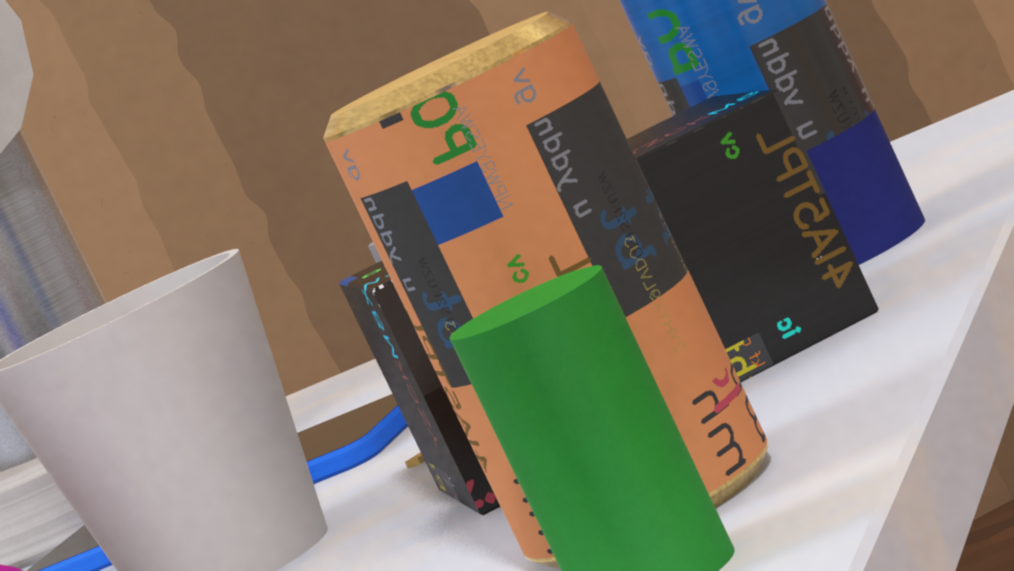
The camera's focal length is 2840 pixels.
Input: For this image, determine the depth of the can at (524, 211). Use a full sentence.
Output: The range from the camera to the can at (524, 211) is 0.656 metres.
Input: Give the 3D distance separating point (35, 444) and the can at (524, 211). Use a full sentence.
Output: The distance separating point (35, 444) and the can at (524, 211) is roughly 0.254 metres.
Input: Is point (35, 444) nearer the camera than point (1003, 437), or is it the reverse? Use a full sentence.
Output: Of point (35, 444) and point (1003, 437), nearest the camera position is point (35, 444).
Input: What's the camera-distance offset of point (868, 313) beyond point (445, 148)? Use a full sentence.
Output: From the camera, point (868, 313) is more distant than point (445, 148) by 0.155 metres.
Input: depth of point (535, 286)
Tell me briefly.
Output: The scene depth at point (535, 286) is 0.639 metres.
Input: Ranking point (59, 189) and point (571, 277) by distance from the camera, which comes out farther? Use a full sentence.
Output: Between point (571, 277) and point (59, 189), the one that lies farther from the camera is point (59, 189).
